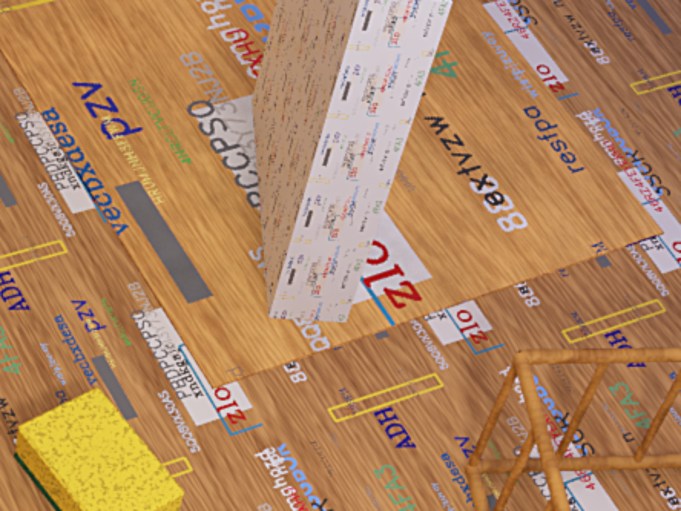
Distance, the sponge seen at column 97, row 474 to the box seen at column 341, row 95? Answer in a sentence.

The segment joining the sponge seen at column 97, row 474 and the box seen at column 341, row 95 has a length of 0.26 metres.

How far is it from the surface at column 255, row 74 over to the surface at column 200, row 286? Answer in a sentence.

distance from the surface at column 255, row 74 to the surface at column 200, row 286 is roughly 0.21 metres

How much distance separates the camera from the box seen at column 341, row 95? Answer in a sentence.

The box seen at column 341, row 95 appears at a camera distance of 1.24 metres.

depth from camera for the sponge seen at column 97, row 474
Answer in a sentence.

The camera sees the sponge seen at column 97, row 474 at a depth of 1.25 metres.

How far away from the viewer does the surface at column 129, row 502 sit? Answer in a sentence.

In camera coordinates, the surface at column 129, row 502 has a depth of 1.24 metres.

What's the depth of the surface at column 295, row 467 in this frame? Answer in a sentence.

The surface at column 295, row 467 is at a depth of 1.32 metres.

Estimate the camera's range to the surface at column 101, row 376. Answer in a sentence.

The surface at column 101, row 376 sits 1.34 metres from the camera.

